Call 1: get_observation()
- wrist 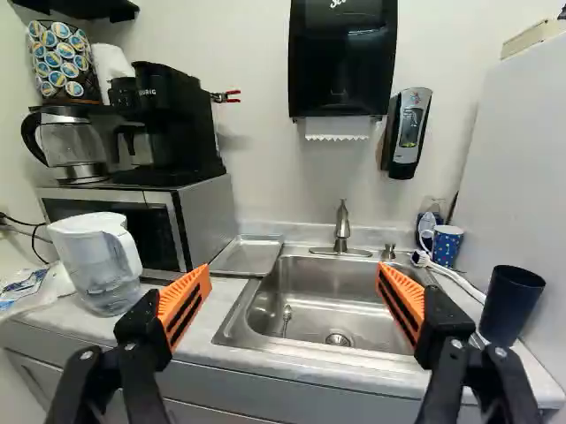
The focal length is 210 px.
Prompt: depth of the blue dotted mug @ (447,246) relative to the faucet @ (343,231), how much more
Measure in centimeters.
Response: 9.9 cm

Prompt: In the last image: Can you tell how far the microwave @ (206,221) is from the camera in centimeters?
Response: 73.2 cm

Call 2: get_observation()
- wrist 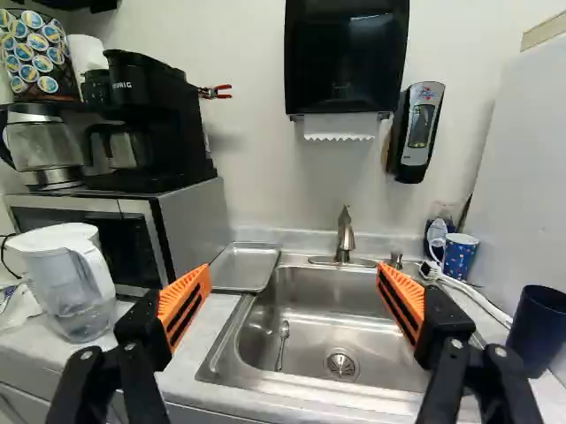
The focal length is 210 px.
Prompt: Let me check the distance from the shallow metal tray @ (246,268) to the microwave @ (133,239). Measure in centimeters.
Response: 35.9 cm

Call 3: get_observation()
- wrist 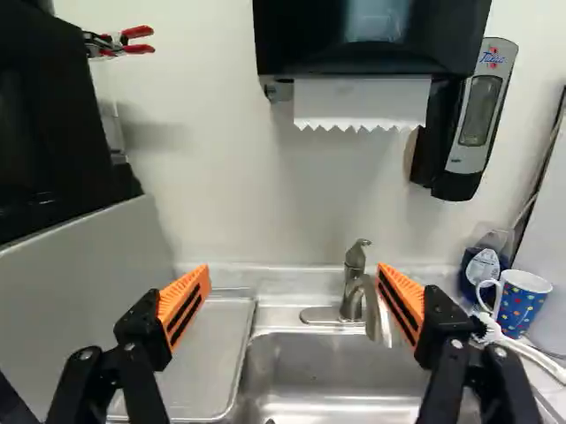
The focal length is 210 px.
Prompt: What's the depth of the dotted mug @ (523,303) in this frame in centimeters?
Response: 43.0 cm

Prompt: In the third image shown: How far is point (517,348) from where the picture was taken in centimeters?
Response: 42.8 cm

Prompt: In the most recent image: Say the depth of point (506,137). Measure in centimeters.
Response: 47.4 cm

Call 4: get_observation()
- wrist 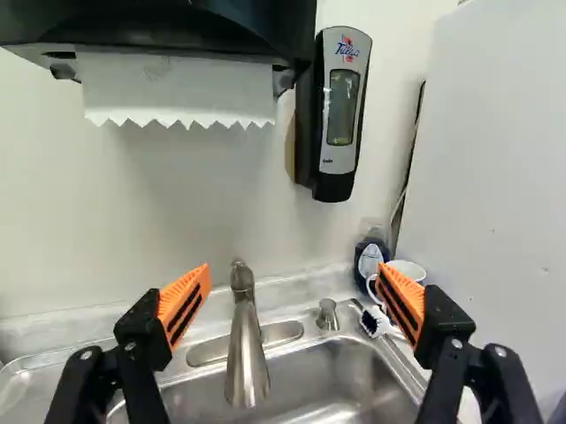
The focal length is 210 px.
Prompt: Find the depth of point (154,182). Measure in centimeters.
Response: 40.9 cm

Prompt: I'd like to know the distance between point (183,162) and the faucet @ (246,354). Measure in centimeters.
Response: 35.6 cm

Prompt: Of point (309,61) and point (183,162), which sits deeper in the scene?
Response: Point (183,162)

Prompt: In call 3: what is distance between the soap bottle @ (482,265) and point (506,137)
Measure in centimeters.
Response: 30.6 cm

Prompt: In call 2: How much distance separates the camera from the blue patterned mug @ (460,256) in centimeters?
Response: 65.9 cm

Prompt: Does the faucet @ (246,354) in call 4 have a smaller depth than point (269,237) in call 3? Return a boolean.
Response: True

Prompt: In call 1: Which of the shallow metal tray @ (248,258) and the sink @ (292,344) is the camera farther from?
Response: The shallow metal tray

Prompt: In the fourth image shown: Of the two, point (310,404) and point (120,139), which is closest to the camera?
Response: Point (120,139)

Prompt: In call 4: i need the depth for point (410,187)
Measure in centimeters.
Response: 51.5 cm

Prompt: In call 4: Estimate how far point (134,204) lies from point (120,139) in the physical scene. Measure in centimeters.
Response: 12.1 cm

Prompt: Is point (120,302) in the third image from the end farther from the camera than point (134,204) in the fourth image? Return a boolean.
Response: True

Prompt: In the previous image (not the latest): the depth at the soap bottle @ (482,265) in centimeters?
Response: 51.3 cm

